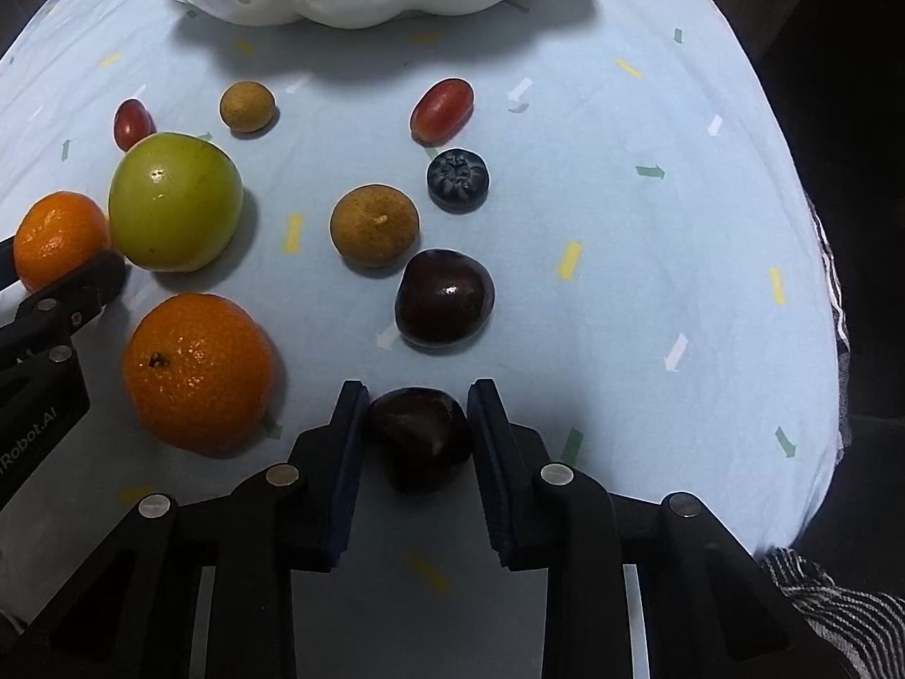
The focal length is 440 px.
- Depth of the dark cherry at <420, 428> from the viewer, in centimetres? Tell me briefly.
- Around 10.3 centimetres.
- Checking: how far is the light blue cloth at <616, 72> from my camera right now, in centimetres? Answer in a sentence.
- I'd estimate 17.5 centimetres.
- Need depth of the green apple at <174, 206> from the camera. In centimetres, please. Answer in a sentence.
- It's 11.5 centimetres away.
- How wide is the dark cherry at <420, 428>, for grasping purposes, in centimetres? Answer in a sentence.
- I'd put it at 2.4 centimetres.
